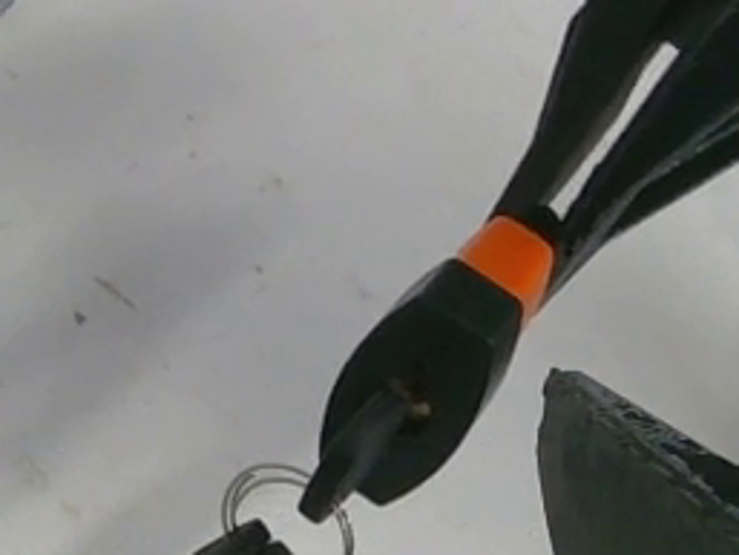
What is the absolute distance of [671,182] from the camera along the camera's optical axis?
269 mm

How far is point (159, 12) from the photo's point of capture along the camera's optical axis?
419 millimetres

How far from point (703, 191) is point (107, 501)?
0.386 m

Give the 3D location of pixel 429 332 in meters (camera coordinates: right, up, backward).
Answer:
(0.010, -0.009, -0.188)

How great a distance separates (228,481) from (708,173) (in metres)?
0.158

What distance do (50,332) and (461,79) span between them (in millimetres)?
259

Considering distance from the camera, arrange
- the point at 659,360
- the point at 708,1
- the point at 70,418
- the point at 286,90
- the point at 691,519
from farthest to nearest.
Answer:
the point at 659,360, the point at 286,90, the point at 70,418, the point at 708,1, the point at 691,519

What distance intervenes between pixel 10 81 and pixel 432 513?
7.76 inches

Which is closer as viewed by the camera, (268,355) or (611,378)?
(268,355)

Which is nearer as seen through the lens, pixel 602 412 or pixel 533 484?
pixel 602 412

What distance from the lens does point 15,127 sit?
1.151 ft

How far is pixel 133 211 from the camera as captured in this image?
36.2 centimetres

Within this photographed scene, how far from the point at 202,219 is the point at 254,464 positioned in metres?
0.088

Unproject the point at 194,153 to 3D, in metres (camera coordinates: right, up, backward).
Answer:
(-0.062, 0.043, -0.391)

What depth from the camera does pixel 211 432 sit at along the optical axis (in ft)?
1.099

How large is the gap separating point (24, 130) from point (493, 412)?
191 millimetres

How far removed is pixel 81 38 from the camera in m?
0.388

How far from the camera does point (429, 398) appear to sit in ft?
0.619

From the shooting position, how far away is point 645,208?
26.8cm

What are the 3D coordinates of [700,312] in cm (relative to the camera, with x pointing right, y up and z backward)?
(14.8, -1.5, -52.7)

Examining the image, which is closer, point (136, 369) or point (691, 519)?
point (691, 519)

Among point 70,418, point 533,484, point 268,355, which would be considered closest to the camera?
point 70,418

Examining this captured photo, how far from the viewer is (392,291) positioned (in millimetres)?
415
